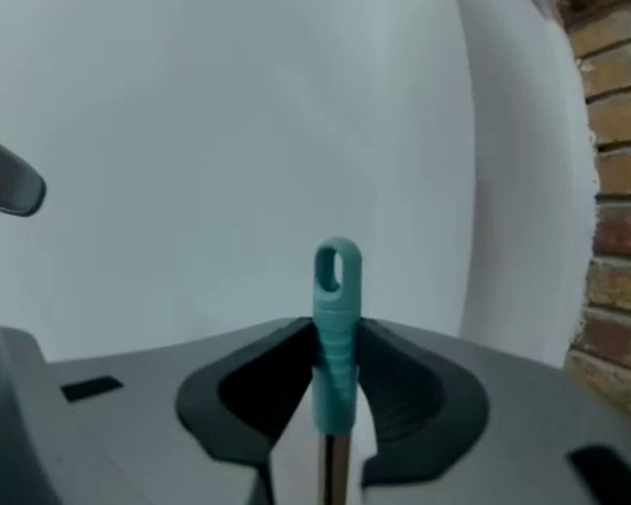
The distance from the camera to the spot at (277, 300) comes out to 27.0cm.
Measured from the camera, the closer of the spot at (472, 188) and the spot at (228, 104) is the spot at (472, 188).
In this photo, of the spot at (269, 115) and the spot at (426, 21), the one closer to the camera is the spot at (426, 21).
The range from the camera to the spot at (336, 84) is 21.9cm.
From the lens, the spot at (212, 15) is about 17.0cm away.
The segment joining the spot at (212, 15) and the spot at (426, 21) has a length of 25.9cm.
